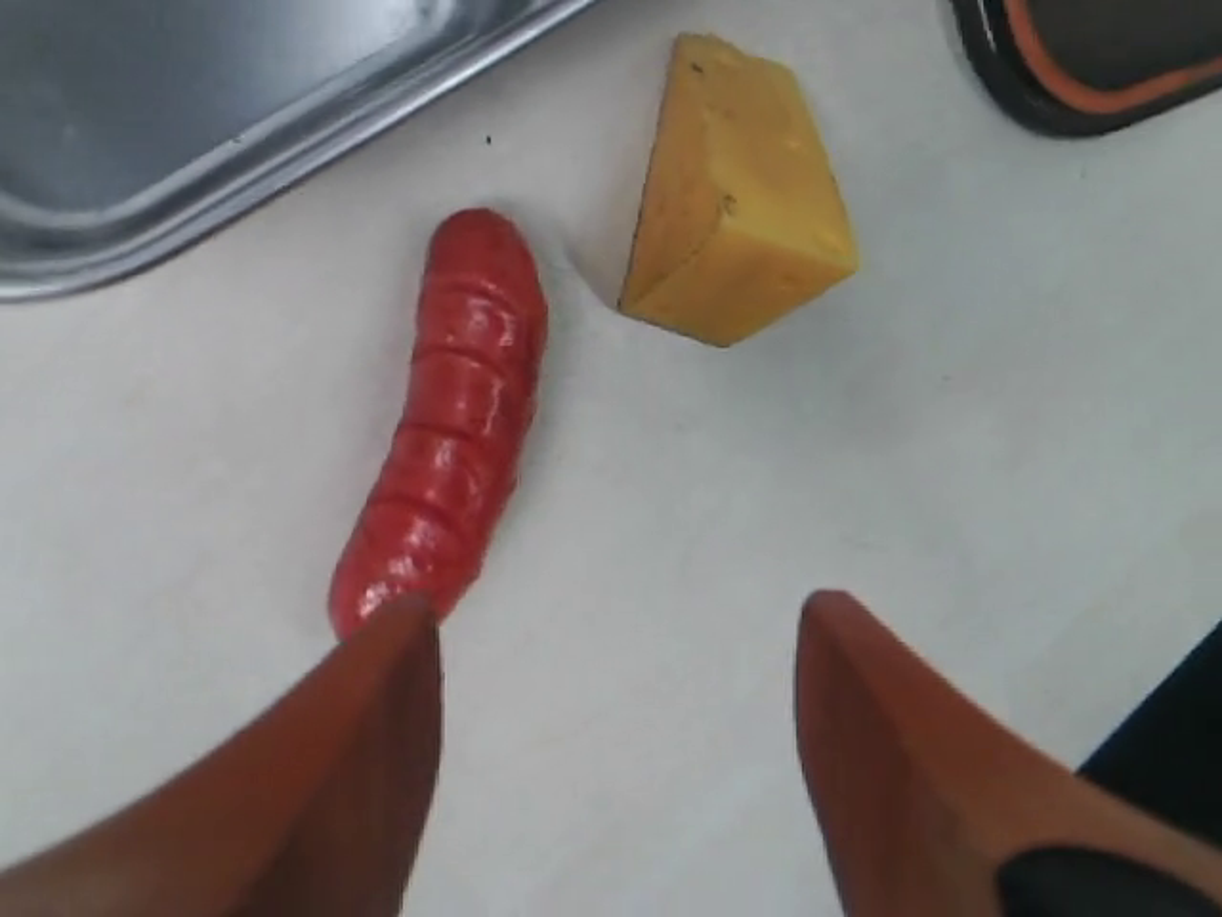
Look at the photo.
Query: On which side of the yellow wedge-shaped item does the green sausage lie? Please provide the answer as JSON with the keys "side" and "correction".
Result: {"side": "left", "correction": "The sausage is red, not green."}
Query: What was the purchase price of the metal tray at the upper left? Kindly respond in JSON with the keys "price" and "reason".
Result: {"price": null, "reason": "The price of the tray cannot be determined from the photo."}
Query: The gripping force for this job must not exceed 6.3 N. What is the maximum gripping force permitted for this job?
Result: 6.3 N
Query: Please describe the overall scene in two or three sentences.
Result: A red sausage-shaped item and a yellow wedge resembling cheese rest on a pale surface. Part of a metal tray is visible at the upper left, and a dark object with an orange border appears at the upper right. Two orange-brown gripper fingers extend into view from the bottom.
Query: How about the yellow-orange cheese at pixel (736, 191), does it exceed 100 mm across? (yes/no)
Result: no
